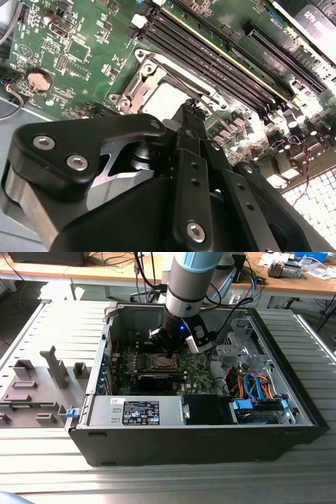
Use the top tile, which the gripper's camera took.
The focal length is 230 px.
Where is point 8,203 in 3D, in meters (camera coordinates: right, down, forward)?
(-0.055, 0.027, 0.079)

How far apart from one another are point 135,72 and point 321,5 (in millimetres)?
151

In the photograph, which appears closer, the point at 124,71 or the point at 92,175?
the point at 92,175

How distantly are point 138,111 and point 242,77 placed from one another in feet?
0.340

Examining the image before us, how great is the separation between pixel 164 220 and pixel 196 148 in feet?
0.154

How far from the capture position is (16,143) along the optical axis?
0.225 feet

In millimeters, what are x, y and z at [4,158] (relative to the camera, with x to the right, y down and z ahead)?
(-144, 28, 203)

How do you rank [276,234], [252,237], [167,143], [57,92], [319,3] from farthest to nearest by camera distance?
1. [57,92]
2. [319,3]
3. [167,143]
4. [276,234]
5. [252,237]

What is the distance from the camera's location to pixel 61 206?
0.068 meters

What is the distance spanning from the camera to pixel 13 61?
214 mm

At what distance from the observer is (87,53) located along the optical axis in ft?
0.666

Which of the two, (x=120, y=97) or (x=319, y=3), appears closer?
(x=319, y=3)

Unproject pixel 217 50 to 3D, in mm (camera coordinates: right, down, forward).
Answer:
(33, -51, 158)

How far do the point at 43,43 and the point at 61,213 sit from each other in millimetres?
181

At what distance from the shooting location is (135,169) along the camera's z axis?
0.357ft

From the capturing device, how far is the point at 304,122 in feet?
0.773

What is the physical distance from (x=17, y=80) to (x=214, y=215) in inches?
8.89

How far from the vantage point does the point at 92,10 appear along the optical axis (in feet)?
0.587

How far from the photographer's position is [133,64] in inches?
8.12

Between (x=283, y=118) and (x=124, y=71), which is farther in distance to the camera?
(x=283, y=118)

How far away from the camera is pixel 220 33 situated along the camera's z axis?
0.594 ft

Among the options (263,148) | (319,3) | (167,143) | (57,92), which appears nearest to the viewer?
(167,143)

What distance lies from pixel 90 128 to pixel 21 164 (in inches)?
1.08
